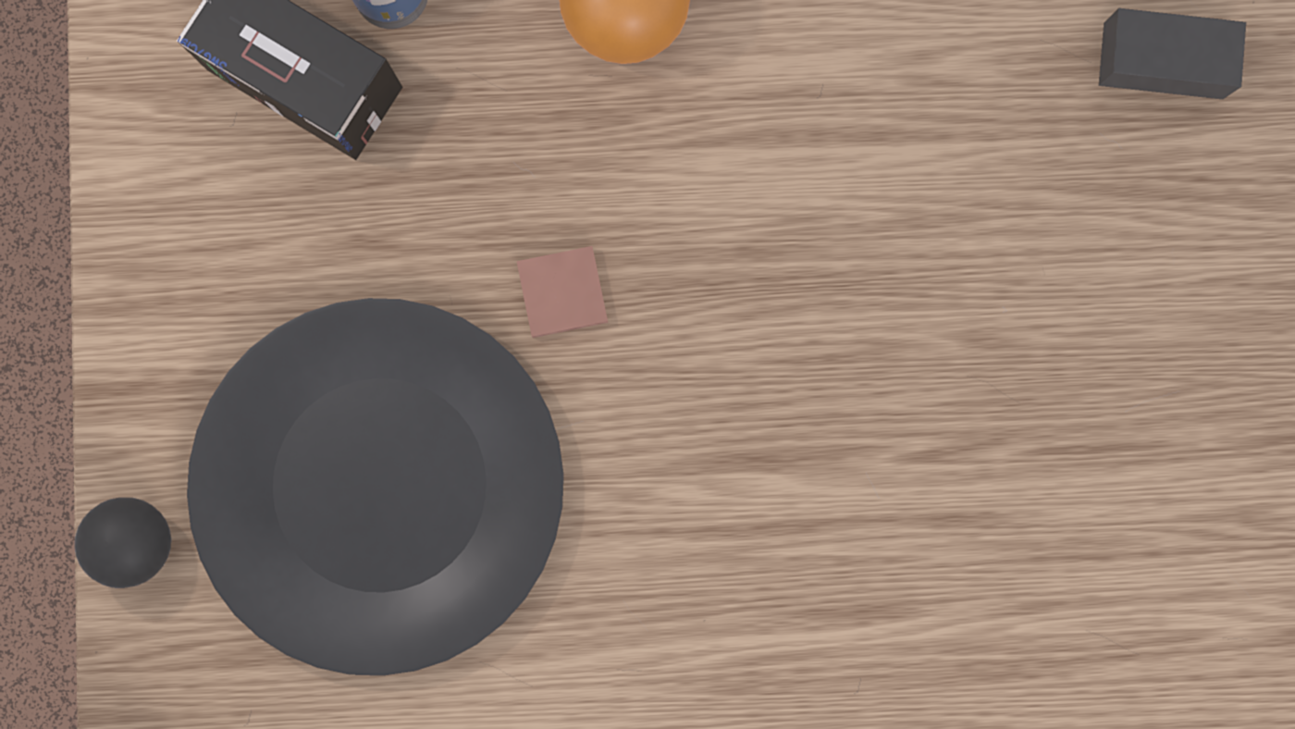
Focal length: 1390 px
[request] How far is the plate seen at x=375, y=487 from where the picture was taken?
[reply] ~0.899 m
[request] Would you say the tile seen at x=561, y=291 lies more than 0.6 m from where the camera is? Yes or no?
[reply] yes
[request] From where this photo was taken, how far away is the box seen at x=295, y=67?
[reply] ~0.864 m
